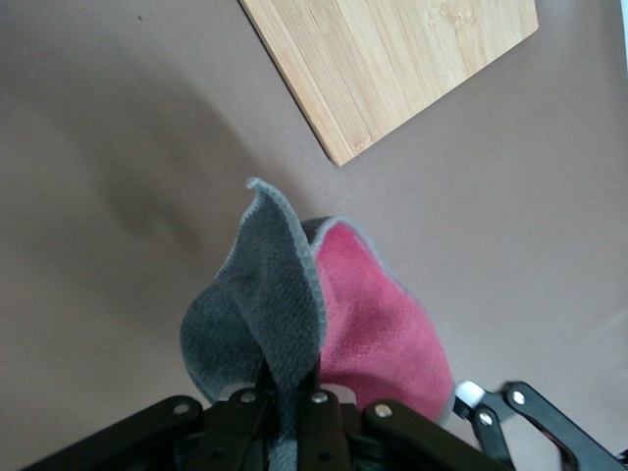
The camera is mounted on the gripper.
Let me know the depth of point (433, 18). No need to be exact. Answer: roughly 13 in
Point (127, 396) is how far from the camera? No need to be exact. Answer: roughly 16 in
How far away from the viewer does point (611, 70) sit? No need to be exact. Answer: roughly 17 in
What depth does the camera see point (174, 193) at? No need to be exact. Answer: roughly 13 in
Depth-wise, point (522, 353) or point (312, 40): which comes first? Answer: point (312, 40)
If I drew a straight line from point (611, 70) to point (391, 425), how long would it be? No need to be exact. Answer: roughly 20 in
